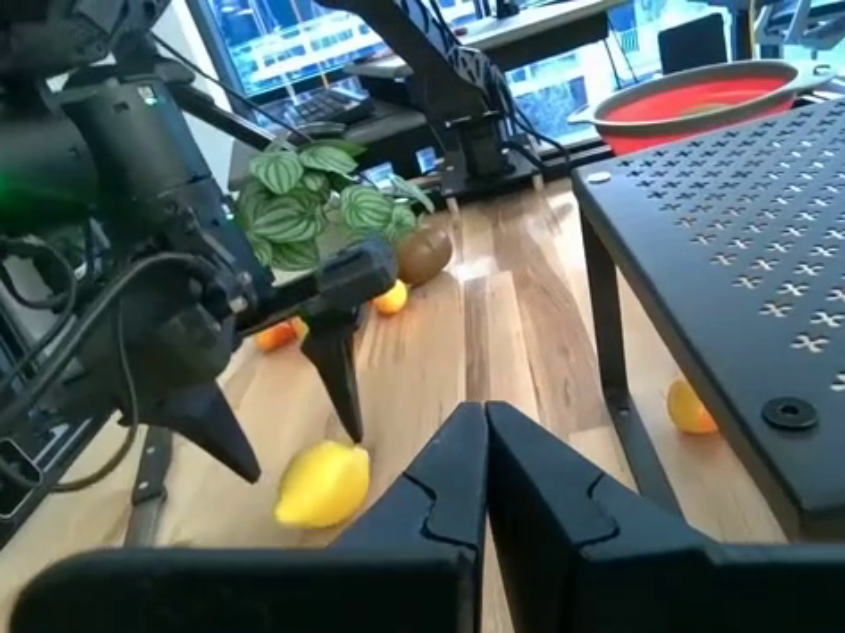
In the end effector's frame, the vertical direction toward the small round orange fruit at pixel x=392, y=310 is down.
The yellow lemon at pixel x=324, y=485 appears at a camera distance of 31.0 centimetres.
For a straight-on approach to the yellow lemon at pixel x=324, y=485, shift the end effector 7.1 centimetres to the left and 13.5 centimetres down.
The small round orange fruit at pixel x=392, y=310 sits 41.2 centimetres from the gripper's fingertips.
